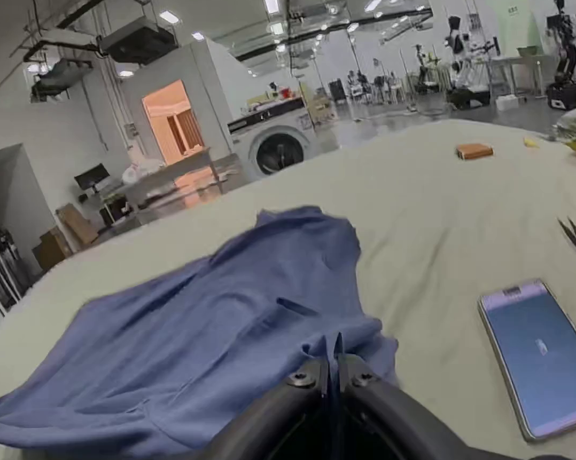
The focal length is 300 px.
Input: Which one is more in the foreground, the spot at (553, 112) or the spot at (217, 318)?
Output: the spot at (217, 318)
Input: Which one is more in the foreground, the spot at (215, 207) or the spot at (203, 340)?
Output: the spot at (203, 340)
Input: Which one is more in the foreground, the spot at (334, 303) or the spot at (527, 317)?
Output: the spot at (527, 317)
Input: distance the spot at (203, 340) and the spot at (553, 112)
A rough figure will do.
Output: approx. 428 cm
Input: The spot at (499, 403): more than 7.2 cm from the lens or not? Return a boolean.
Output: true
